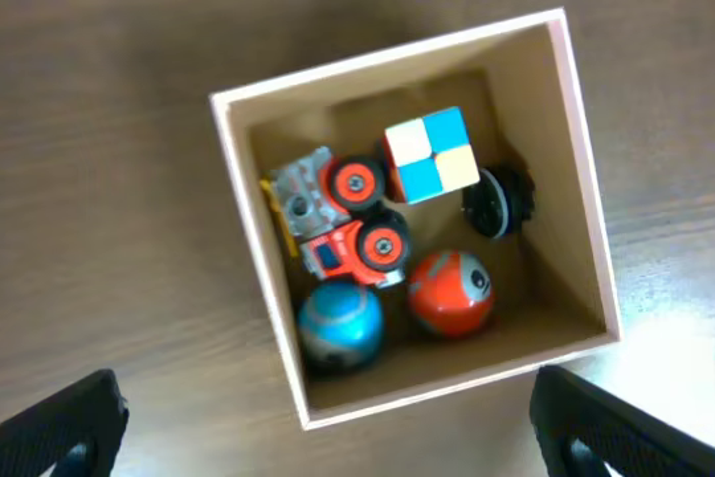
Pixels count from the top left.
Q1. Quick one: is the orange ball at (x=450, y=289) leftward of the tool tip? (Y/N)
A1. N.

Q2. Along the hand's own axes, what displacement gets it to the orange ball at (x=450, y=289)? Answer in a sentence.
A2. Measured from the fingertips in the gripper's frame, the orange ball at (x=450, y=289) lies 0.078 metres right, 0.081 metres down and 0.168 metres forward.

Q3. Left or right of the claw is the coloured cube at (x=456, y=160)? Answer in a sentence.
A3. To grasp the coloured cube at (x=456, y=160), the jaws have to slide right.

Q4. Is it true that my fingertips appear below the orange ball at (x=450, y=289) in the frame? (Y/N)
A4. Y.

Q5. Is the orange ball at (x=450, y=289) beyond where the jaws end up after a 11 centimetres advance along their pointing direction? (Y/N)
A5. Y.

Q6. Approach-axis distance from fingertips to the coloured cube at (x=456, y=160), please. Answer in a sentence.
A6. Moving straight along its axis, the tool tip reaches the level of the coloured cube at (x=456, y=160) after 0.200 metres.

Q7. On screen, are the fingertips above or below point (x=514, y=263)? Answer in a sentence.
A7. In the picture, the fingertips are below point (x=514, y=263).

